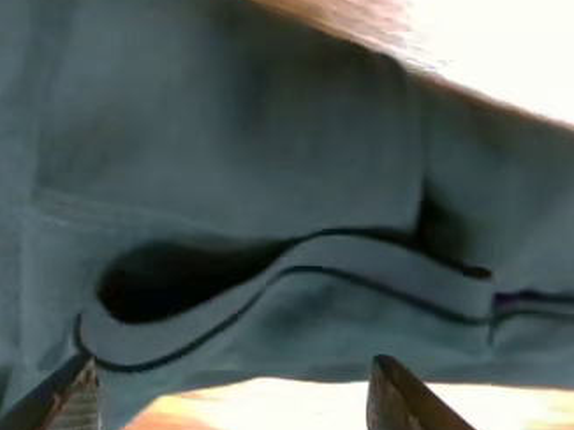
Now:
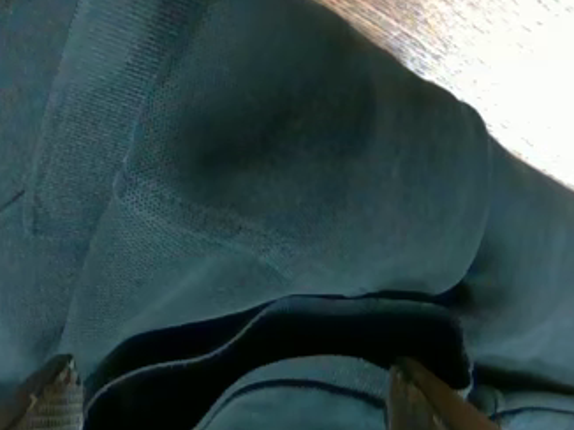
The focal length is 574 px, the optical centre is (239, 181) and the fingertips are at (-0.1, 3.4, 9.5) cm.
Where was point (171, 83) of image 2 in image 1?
[56, 93]
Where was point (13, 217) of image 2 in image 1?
out of view
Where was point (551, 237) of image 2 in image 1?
[507, 163]
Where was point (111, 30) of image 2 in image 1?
out of view
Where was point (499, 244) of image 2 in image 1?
[448, 180]
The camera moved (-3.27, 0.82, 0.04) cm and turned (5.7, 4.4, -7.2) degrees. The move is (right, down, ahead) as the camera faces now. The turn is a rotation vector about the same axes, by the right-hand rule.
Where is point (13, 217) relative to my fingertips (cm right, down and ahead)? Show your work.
In image 1: out of view, so can't triangulate
Depth: about 16.3 cm
Right of the camera = (x - centre x) * depth / focal length = (13 - 239) * 16.3 / 574 = -6.4 cm
Down from the camera = (y - centre y) * depth / focal length = (217 - 181) * 16.3 / 574 = 1.0 cm
Offset = (right, down, depth) - fingertips = (-6.4, 1.0, 16.3) - (-0.1, 3.4, 9.5) = (-6.3, -2.4, 6.8) cm
Would closing now pinch that exact spot? no
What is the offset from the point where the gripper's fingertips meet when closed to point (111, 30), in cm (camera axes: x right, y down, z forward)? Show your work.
In image 1: out of view, so can't triangulate
Depth: about 13.2 cm
Right of the camera = (x - centre x) * depth / focal length = (111 - 239) * 13.2 / 574 = -2.9 cm
Down from the camera = (y - centre y) * depth / focal length = (30 - 181) * 13.2 / 574 = -3.5 cm
Offset = (right, down, depth) - fingertips = (-2.9, -3.5, 13.2) - (-0.1, 3.4, 9.5) = (-2.8, -6.9, 3.7) cm
Would closing now pinch that exact spot? no
